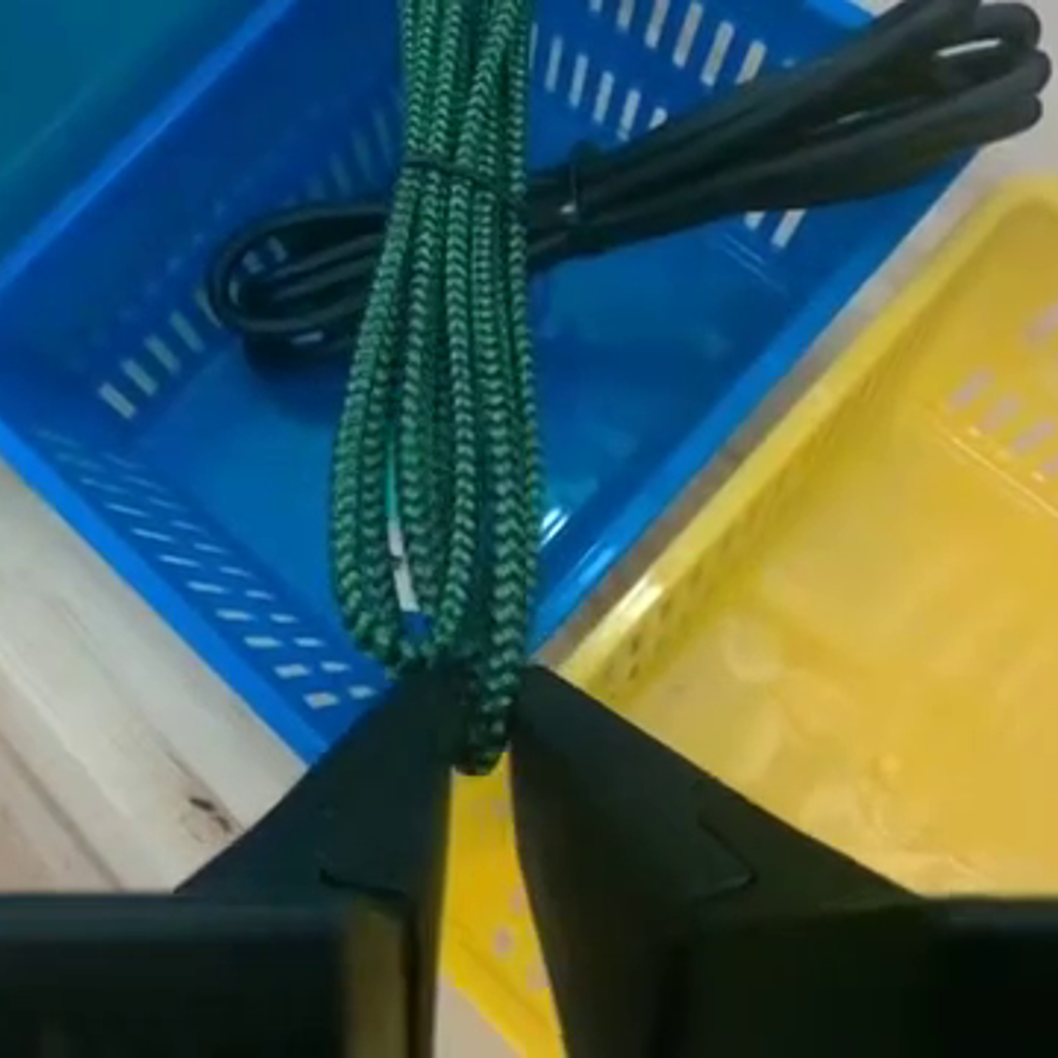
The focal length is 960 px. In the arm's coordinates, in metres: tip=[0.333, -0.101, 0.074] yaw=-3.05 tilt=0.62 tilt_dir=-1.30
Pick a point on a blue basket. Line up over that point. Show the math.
Blue basket: pixel (154, 442)
Spot straight below the gripper: (496, 733)
Gap right in the picture ≈ -0.075 m
Gap up in the picture ≈ 0.064 m
Picture right, in the arm's axes = (cos(yaw), sin(yaw)) = (cos(-3.05), sin(-3.05)) = (-0.996, -0.091)
Picture up, in the arm's axes = (-sin(yaw), cos(yaw)) = (0.091, -0.996)
Move = gap right · picture right + gap up · picture up = -0.075 · (-0.996, -0.091) + 0.064 · (0.091, -0.996) = (0.081, -0.057) m
New position = tip + move = (0.333, -0.101) + (0.081, -0.057) = (0.414, -0.158) m
Length of the move = √(0.081² + (-0.057)²) = 0.099 m
Lined up already (within 0.02 m)? 0.099 ≥ 0.02, so no
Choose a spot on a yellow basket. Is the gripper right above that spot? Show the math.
Yellow basket: pixel (974, 621)
Spot straight below the gripper: (496, 733)
Gap right in the picture ≈ 0.094 m
Gap up in the picture ≈ 0.020 m
Picture right, in the arm's axes = (cos(yaw), sin(yaw)) = (cos(-3.05), sin(-3.05)) = (-0.996, -0.091)
Picture up, in the arm's axes = (-sin(yaw), cos(yaw)) = (0.091, -0.996)
Move = gap right · picture right + gap up · picture up = 0.094 · (-0.996, -0.091) + 0.020 · (0.091, -0.996) = (-0.092, -0.028) m
New position = tip + move = (0.333, -0.101) + (-0.092, -0.028) = (0.241, -0.129) m
Length of the move = √((-0.092)² + (-0.028)²) = 0.096 m
Lined up (within 0.02 m)? 0.096 ≥ 0.02, so no
